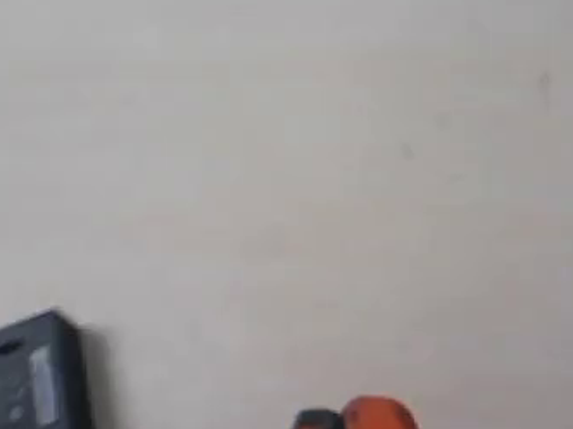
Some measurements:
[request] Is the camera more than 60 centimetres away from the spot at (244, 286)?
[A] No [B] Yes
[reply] A
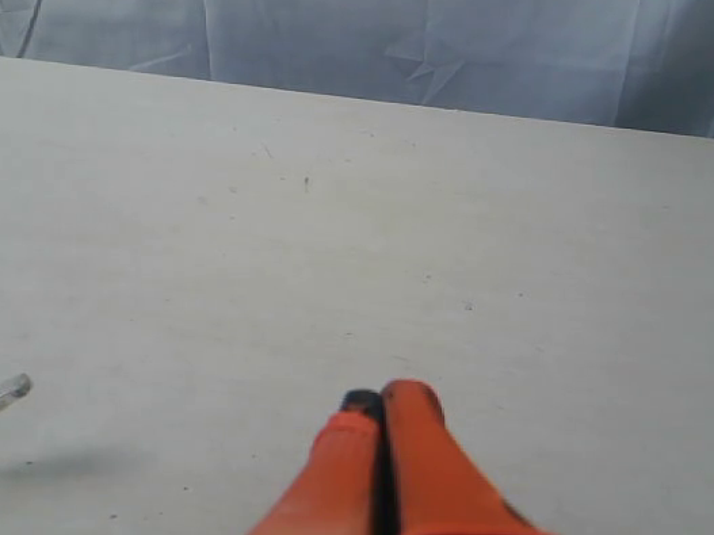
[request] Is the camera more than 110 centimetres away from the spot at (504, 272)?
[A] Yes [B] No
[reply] B
